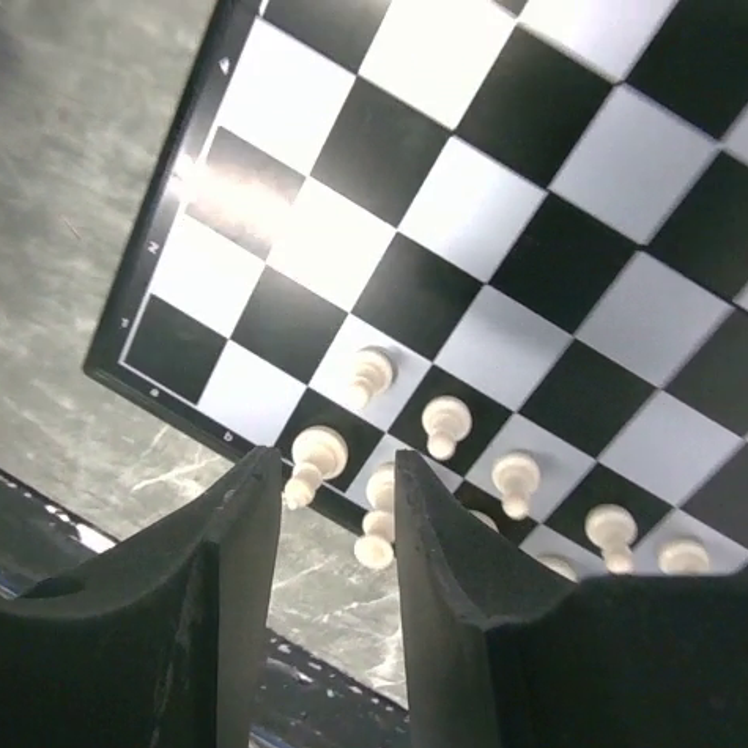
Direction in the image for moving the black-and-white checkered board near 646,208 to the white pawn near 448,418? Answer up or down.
down
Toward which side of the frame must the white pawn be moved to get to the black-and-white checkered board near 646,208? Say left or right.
right
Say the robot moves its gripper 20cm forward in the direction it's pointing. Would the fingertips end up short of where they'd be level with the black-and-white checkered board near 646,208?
no
